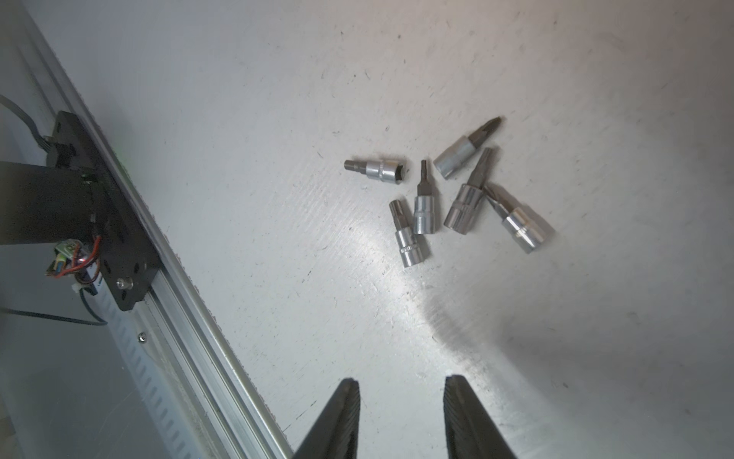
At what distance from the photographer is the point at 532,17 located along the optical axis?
0.109 metres

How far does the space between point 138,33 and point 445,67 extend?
0.844 feet

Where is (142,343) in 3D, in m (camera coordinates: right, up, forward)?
(-0.218, -0.094, 0.239)

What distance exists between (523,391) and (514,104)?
0.119 meters

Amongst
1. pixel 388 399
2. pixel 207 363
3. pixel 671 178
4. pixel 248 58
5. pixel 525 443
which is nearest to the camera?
pixel 671 178

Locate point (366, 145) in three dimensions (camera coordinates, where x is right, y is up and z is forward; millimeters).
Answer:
(-5, 46, 140)

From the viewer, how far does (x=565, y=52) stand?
10.5 cm

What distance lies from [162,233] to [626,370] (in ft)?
1.001

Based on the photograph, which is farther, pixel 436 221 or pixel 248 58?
pixel 248 58

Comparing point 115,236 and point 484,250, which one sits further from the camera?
point 115,236

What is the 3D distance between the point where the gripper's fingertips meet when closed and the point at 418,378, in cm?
4.6

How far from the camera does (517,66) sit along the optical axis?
0.111 m

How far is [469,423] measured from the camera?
67 millimetres

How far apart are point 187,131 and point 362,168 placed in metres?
0.156

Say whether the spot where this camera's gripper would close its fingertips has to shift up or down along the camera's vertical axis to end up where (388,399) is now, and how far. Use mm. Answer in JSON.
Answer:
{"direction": "down", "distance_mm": 33}

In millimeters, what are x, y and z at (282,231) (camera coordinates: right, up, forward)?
(-61, 3, 168)

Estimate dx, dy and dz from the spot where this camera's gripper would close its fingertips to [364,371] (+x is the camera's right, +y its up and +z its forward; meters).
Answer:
(-0.011, -0.022, 0.053)

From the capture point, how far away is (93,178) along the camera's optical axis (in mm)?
229

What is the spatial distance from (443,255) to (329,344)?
3.41 inches

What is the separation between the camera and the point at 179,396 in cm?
22.5

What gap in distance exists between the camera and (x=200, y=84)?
0.623 ft

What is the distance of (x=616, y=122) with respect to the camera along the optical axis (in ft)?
0.329

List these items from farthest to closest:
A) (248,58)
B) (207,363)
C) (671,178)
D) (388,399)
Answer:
(207,363)
(248,58)
(388,399)
(671,178)

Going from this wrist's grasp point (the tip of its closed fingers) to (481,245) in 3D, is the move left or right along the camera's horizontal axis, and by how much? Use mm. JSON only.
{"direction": "right", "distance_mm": 44}

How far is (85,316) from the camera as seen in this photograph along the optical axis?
275 millimetres

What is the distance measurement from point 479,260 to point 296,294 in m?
0.112

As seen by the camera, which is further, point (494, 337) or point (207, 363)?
point (207, 363)
